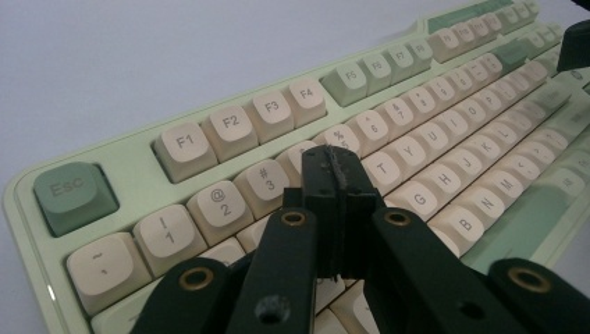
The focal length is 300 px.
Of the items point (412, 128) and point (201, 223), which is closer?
point (201, 223)

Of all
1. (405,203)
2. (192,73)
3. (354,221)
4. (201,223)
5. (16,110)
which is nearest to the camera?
(354,221)

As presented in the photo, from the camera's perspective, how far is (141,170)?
108mm

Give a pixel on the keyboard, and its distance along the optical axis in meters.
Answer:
[209,132], 0.114 meters

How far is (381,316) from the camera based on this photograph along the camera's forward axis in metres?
0.069

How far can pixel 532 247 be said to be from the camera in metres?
0.128

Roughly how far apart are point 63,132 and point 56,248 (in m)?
0.076

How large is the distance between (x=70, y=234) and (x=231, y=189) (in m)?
0.051

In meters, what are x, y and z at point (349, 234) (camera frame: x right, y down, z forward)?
(0.014, 0.017, 0.079)

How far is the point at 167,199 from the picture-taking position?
10.6 centimetres

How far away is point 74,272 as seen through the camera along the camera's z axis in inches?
3.23

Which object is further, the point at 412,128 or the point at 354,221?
the point at 412,128

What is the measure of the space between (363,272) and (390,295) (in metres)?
0.014

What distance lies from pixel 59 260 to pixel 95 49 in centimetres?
13.6

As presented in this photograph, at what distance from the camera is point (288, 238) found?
66mm

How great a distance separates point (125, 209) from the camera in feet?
0.330

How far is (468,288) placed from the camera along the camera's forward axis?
5.1 centimetres

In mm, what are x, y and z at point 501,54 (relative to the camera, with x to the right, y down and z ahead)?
(135, -73, 196)
